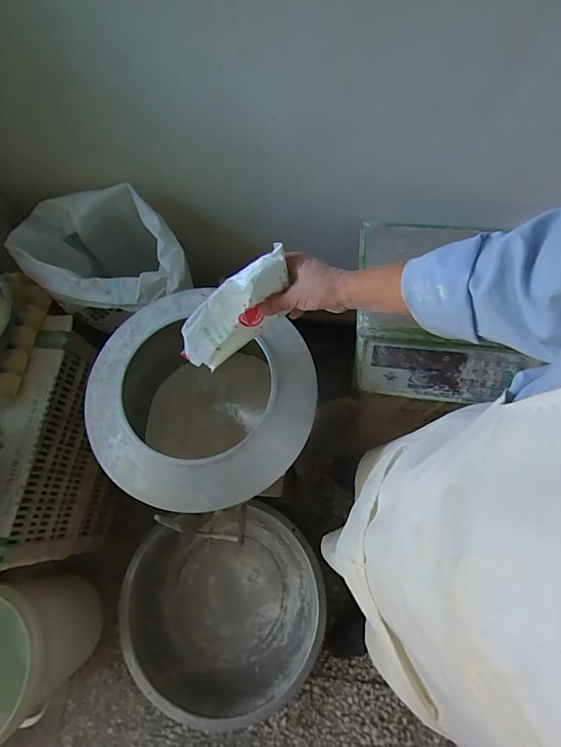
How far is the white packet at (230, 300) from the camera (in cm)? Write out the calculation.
Edges: (186, 359), (287, 265)
Actual size ≈ 17.7 cm
Apparent size = √((287 − 186)² + (359 − 265)²) = 138 px
Focal length ≈ 390 px
Distance = focal length × actual size ÷ apparent size = 390 × 17.7 ÷ 138 = 50.0 cm
